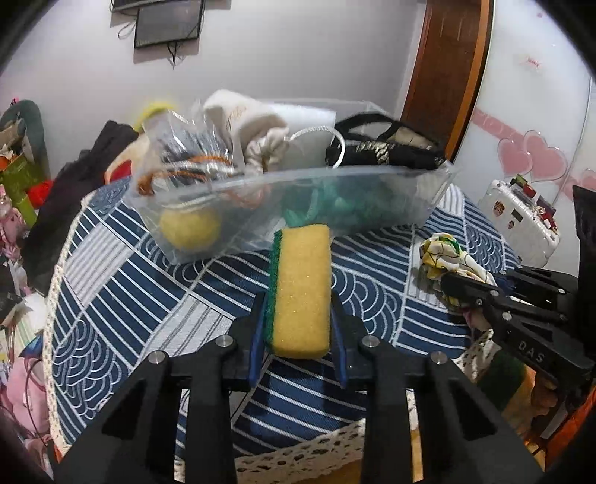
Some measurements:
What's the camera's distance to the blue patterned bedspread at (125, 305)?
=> approx. 13.0 cm
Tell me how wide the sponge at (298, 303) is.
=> approx. 3.0 cm
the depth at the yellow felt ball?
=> approx. 14.1 cm
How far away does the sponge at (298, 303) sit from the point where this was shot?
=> approx. 10.4 cm
